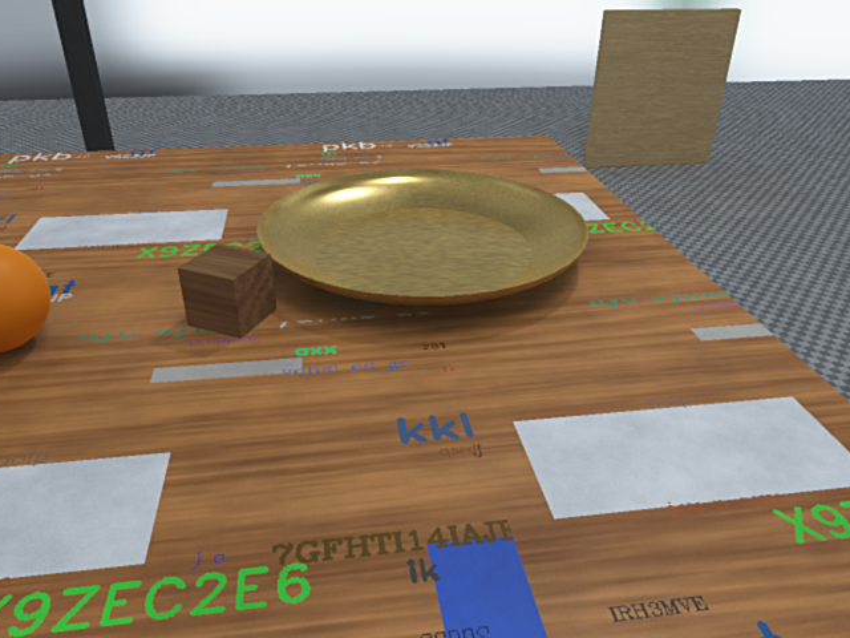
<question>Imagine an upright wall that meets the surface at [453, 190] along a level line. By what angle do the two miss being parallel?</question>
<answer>Approximately 62°.</answer>
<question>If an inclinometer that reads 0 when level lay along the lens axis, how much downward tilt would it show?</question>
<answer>Approximately 30°.</answer>
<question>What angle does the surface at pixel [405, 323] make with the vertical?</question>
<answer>Approximately 90°.</answer>
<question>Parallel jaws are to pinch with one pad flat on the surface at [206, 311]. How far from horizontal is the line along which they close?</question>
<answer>Approximately 0°.</answer>
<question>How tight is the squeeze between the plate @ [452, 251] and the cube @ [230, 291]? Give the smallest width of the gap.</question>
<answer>Approximately 1.1 centimeters.</answer>
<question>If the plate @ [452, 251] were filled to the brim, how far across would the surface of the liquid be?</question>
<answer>Approximately 26.4 centimeters.</answer>
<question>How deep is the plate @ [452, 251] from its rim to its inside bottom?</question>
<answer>Approximately 2.5 centimeters.</answer>
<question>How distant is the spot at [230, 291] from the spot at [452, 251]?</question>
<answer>Approximately 20.1 centimeters.</answer>
